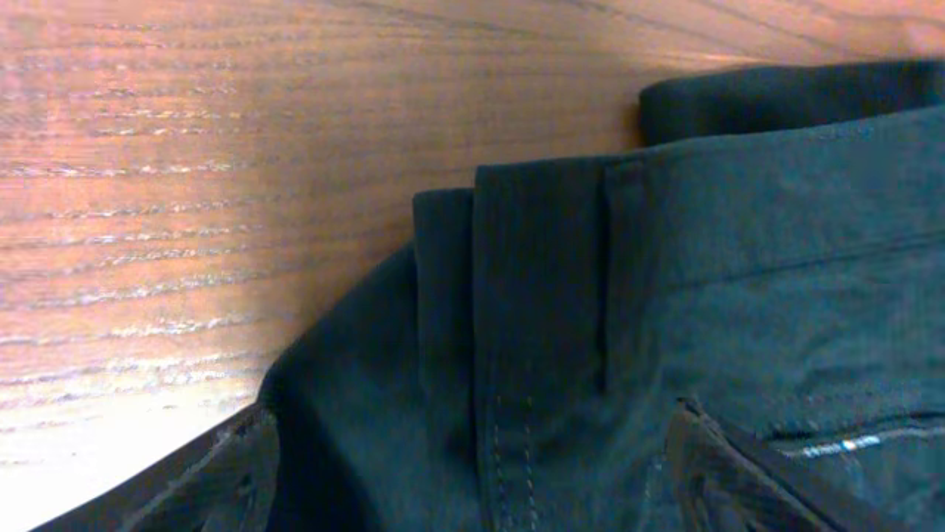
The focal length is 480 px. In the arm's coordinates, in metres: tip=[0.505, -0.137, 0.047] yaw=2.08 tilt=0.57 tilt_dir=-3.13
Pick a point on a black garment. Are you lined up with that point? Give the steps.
Black garment: at (467, 334)
Going straight down, the gripper lands at: (439, 412)
Error right in the picture ≈ 0.005 m
Error up in the picture ≈ 0.020 m
Picture right, in the arm's axes = (cos(yaw), sin(yaw)) = (cos(2.08), sin(2.08)) = (-0.487, 0.873)
Picture up, in the arm's axes = (-sin(yaw), cos(yaw)) = (-0.873, -0.487)
Move = error right × picture right + error up × picture up = 0.005 × (-0.487, 0.873) + 0.020 × (-0.873, -0.487) = (-0.020, -0.005) m
Target = tip + move = (0.505, -0.137) + (-0.020, -0.005) = (0.485, -0.142) m
Length of the move = √((-0.020)² + (-0.005)²) = 0.021 m
Lined up (within 0.02 m)? 0.021 ≥ 0.02, so no
